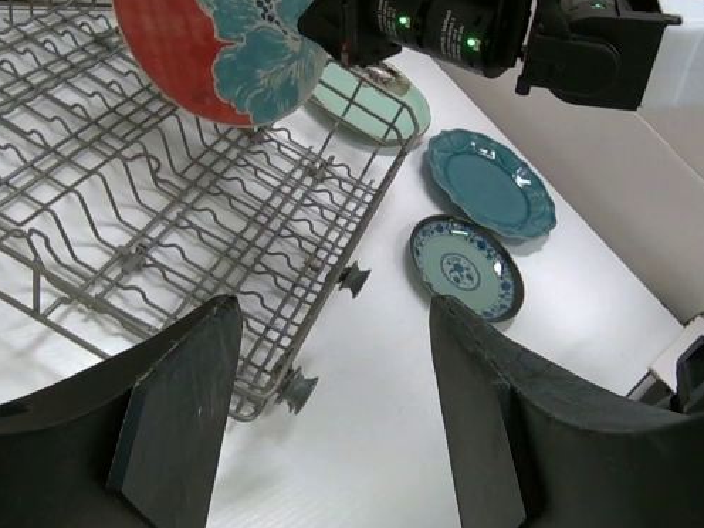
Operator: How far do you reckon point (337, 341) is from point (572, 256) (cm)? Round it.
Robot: 42
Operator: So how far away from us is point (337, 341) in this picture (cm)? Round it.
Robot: 52
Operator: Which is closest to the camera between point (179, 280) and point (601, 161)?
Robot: point (179, 280)
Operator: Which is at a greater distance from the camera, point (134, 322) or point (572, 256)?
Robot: point (572, 256)
